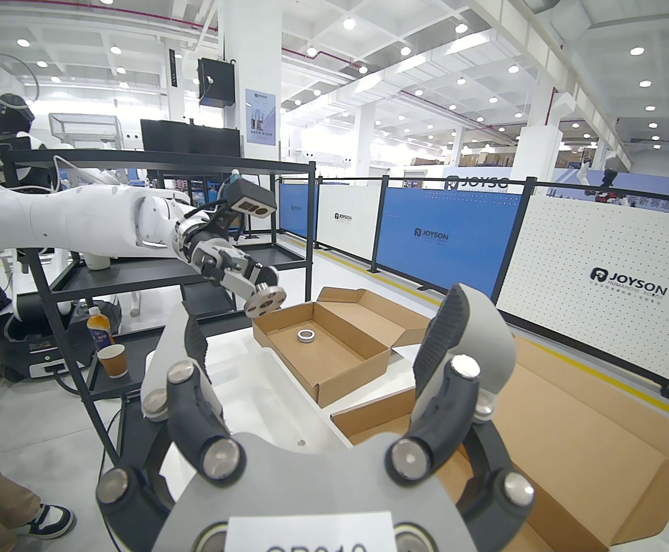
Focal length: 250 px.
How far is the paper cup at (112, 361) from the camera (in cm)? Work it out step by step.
Physical size ~ 10.1 cm
Edge pixels: (110, 345), (114, 378)
Size in the image = sqrt((114 - 110)**2 + (378 - 345)**2) = 33 px
Depth = focal length * physical size / size in the image = 250 * 10.1 / 33 = 76.5 cm
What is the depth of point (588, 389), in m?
0.384
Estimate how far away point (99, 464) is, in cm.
104.5
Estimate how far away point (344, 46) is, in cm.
354.6
